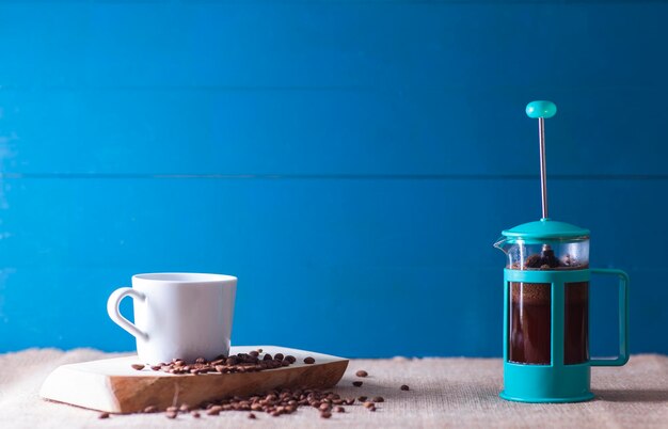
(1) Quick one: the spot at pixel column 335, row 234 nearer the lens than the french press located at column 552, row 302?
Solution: no
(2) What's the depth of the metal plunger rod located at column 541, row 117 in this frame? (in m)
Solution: 1.349 m
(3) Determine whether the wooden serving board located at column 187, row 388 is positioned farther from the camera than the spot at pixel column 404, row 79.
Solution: no
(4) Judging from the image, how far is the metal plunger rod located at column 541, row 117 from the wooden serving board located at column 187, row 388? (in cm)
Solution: 40.8 cm
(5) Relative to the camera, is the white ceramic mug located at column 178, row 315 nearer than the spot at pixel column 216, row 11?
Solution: yes
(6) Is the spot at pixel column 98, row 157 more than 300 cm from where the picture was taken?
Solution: no
